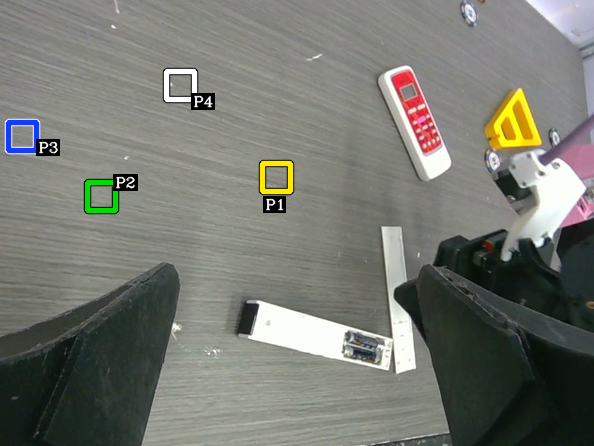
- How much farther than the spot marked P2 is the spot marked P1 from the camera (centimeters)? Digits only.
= 8.0
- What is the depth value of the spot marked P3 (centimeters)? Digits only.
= 26.7
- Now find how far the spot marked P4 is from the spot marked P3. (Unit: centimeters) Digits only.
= 11.9
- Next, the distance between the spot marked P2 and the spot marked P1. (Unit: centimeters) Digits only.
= 14.4
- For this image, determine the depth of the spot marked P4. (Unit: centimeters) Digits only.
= 33.1
